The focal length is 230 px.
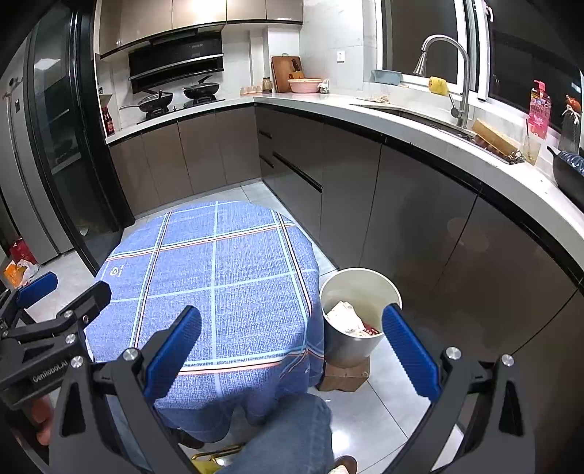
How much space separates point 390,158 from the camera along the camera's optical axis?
1.950 ft

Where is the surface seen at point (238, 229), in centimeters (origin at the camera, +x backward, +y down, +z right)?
(-54.3, -3.1, -13.6)

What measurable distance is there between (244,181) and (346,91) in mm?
1175

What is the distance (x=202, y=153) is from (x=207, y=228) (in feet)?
4.53

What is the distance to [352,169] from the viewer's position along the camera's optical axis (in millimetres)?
786

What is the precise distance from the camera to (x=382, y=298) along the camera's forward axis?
55.1 centimetres

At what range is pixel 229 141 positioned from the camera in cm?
166.6

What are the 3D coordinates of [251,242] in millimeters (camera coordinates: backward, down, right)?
(-503, 2, -95)

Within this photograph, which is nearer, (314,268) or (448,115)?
(314,268)

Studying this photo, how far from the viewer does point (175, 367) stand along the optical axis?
0.08m

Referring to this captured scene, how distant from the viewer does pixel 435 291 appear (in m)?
0.57

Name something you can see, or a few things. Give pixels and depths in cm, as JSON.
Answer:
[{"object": "brown block", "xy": [345, 377], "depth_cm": 56.3}, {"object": "white trash bin", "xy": [360, 321], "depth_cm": 56.3}, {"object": "white counter", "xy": [402, 120], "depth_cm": 52.6}]

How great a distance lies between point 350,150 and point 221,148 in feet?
4.25

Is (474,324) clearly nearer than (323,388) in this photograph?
Yes

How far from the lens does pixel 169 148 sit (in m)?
1.47

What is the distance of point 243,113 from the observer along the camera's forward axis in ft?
5.16

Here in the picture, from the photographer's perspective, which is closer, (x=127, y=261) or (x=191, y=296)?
(x=191, y=296)

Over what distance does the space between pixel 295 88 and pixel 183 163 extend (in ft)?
3.61
